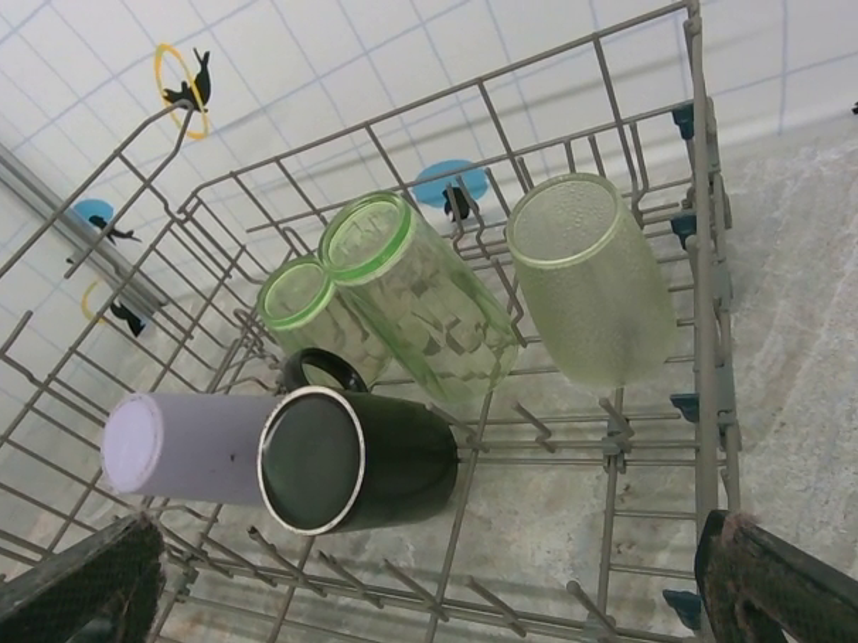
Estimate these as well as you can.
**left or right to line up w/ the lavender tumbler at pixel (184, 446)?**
Left.

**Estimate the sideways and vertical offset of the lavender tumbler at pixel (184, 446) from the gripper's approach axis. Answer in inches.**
Left 5.7 inches, down 5.1 inches.

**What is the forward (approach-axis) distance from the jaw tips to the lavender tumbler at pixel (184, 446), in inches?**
7.8 inches.

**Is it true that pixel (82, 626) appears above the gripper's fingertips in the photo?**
No.

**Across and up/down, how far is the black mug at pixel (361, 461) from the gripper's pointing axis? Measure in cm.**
Left 3.1 centimeters, down 10.3 centimeters.

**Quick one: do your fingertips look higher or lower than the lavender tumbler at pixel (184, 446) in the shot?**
Lower.

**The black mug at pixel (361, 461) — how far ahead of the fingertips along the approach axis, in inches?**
6.0 inches.

